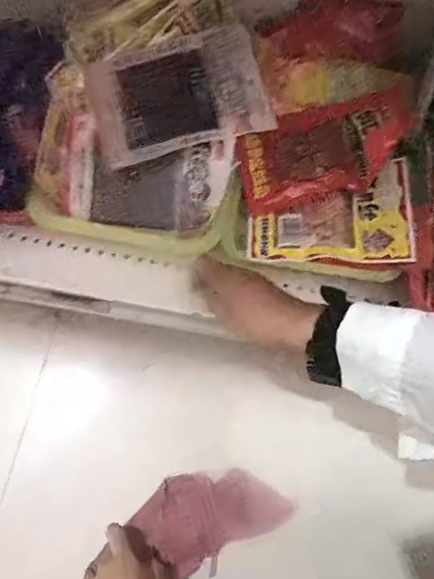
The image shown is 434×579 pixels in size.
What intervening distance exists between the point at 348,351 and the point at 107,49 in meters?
0.387

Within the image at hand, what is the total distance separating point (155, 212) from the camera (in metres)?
0.455

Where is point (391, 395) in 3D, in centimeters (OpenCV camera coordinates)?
(12.5, 7.6, 30.5)

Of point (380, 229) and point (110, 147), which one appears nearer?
point (380, 229)

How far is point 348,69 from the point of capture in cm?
42.5

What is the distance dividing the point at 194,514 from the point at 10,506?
481mm

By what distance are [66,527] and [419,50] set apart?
3.138 ft

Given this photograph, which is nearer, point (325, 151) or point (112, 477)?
point (325, 151)

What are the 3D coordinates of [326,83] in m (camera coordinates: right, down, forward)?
(0.111, -0.209, 0.432)

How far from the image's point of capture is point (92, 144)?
44.5cm

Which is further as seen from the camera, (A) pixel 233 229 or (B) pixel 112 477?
(B) pixel 112 477

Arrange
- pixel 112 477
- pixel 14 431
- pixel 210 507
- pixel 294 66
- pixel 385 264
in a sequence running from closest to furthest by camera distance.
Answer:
pixel 385 264 < pixel 294 66 < pixel 210 507 < pixel 14 431 < pixel 112 477

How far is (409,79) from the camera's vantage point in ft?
1.312

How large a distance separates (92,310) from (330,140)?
30.9 cm

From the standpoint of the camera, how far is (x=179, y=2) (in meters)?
0.443

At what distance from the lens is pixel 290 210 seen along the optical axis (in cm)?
42.9

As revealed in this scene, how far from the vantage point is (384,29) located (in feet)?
1.333

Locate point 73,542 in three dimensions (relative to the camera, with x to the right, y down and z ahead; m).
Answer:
(-0.283, 0.500, 0.841)

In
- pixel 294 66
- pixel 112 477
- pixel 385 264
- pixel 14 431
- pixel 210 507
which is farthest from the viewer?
pixel 112 477

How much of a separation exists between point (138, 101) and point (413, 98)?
273 millimetres

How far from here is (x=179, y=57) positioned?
0.448 m

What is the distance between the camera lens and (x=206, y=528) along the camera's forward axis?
0.492 m

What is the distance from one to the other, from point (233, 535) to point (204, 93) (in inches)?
19.36
